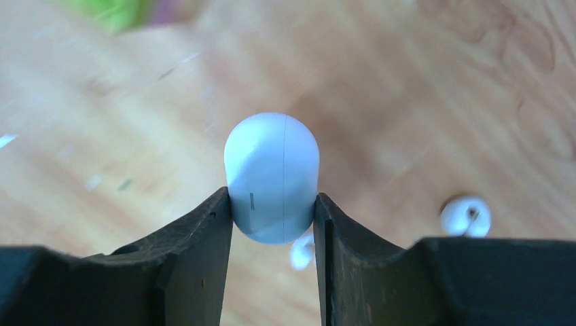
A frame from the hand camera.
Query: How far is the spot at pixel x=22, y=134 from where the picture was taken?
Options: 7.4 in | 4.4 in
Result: 7.4 in
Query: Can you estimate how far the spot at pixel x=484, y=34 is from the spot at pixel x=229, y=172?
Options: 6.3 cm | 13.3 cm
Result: 13.3 cm
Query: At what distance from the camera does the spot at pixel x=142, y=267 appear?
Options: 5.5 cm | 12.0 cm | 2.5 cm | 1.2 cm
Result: 5.5 cm
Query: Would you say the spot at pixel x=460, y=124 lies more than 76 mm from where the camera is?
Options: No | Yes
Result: Yes
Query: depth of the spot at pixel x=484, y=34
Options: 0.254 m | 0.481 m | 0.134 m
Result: 0.134 m
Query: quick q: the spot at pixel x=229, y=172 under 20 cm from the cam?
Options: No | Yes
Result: Yes
